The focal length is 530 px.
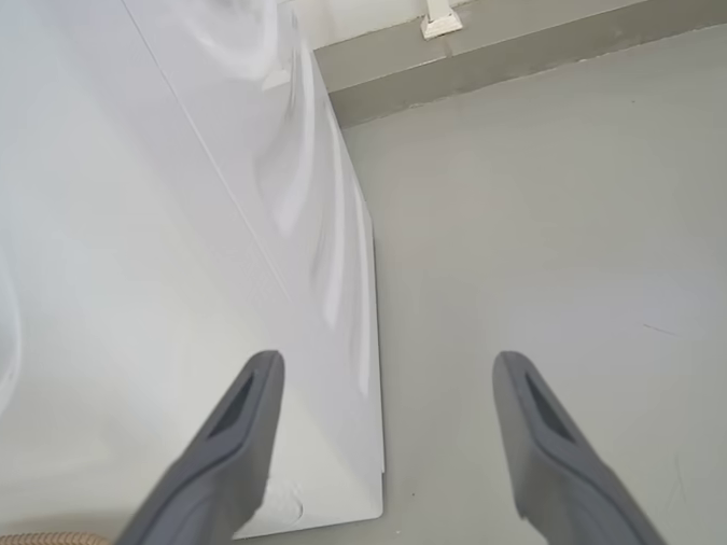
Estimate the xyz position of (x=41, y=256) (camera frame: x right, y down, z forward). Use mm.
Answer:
(-132, -6, 218)

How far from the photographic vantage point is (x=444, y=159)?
0.77 metres

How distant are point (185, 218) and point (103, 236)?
1.34 inches

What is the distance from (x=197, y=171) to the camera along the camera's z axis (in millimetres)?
224

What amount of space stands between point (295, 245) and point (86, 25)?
18.7 cm

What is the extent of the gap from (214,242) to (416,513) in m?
0.31

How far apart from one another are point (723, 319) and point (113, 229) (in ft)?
1.61

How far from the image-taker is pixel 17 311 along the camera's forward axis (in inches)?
9.48

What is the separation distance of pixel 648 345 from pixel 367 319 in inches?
10.11

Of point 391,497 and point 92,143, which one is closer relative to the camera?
point 92,143

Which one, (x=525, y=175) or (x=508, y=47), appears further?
(x=508, y=47)

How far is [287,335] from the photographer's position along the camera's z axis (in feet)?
0.93

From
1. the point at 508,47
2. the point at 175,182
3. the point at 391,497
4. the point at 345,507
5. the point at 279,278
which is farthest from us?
the point at 508,47

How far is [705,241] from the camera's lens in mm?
526

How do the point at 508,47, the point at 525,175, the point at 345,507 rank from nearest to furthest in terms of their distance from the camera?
the point at 345,507, the point at 525,175, the point at 508,47

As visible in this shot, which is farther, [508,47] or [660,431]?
[508,47]

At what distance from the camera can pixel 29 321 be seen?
24.4cm

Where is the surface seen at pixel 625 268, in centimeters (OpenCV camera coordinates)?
(26.6, -0.4, 53.5)

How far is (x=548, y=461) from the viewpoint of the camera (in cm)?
7.7

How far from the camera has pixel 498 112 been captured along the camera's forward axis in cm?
81.3

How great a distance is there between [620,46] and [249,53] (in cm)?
72.2

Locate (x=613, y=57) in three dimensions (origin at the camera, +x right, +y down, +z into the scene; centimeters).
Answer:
(38.9, -33.5, 81.9)

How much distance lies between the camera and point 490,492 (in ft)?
1.37
